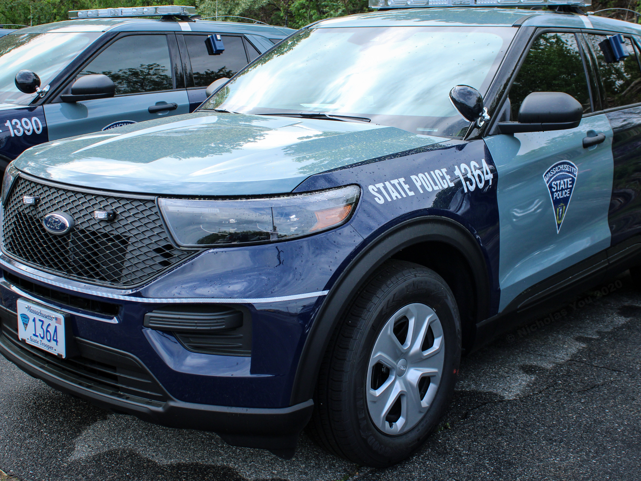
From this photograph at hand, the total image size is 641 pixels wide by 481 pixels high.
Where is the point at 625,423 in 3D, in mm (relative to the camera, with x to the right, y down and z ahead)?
(1295, 775, 2924)

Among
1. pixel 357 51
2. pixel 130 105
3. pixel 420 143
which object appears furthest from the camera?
pixel 130 105

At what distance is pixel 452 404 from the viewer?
3079mm

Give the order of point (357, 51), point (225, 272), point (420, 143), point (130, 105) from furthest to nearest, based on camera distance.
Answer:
point (130, 105) > point (357, 51) > point (420, 143) > point (225, 272)

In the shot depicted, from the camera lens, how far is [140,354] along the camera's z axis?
2.15 metres

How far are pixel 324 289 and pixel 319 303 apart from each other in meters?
0.04

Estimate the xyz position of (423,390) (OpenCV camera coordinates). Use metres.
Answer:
(0.39, 0.57, 2.64)

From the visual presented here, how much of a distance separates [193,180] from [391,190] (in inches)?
26.3

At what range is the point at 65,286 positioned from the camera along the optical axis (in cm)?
229

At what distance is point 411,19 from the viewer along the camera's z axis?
136 inches

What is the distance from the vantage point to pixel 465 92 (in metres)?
2.75

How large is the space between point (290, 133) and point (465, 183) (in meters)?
0.71

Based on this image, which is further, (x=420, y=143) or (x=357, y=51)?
(x=357, y=51)

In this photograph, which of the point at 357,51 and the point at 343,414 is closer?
the point at 343,414

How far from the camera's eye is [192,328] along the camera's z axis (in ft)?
6.90

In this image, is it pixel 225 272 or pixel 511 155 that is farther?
pixel 511 155

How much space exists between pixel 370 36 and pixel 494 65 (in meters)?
0.72

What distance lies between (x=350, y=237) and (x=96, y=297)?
2.69ft

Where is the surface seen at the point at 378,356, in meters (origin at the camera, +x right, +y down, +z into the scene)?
(0.20, 0.39, 2.36)

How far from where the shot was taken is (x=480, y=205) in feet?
8.86

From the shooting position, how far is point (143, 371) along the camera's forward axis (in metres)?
2.18

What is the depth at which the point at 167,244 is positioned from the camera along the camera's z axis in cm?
214

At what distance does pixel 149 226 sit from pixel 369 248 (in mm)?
701
